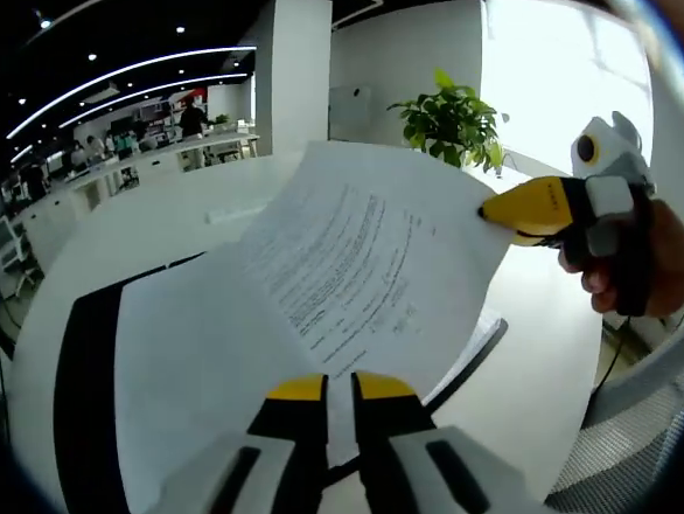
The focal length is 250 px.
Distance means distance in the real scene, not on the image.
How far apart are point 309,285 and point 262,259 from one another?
8.7 centimetres

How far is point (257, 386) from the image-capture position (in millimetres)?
156

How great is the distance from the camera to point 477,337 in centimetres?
19.7

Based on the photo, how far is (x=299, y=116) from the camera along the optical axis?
98.41 inches

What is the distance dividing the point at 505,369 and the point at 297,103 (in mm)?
2970

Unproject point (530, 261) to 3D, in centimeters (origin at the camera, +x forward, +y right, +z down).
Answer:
(33.8, 33.0, 0.6)

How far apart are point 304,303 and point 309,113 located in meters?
2.943

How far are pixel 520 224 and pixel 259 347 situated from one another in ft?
0.654

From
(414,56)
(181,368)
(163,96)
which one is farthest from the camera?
(163,96)

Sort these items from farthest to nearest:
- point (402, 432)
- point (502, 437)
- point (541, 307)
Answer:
point (541, 307)
point (502, 437)
point (402, 432)

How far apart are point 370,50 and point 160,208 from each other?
338.3 cm

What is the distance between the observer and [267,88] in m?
2.191

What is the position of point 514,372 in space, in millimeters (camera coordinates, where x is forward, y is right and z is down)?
(171, 163, 107)

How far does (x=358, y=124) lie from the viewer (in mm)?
2979

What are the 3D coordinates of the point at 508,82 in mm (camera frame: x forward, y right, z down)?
(1432, 1535, -1611)

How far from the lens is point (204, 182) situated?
63.8 centimetres

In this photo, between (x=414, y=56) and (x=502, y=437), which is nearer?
(x=502, y=437)

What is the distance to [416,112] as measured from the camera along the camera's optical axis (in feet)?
2.332

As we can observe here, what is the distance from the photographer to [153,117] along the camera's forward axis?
3014 mm

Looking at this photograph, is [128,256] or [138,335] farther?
[128,256]

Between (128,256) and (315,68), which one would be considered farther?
(315,68)

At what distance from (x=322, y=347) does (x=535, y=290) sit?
1.007 feet

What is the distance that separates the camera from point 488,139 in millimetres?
630
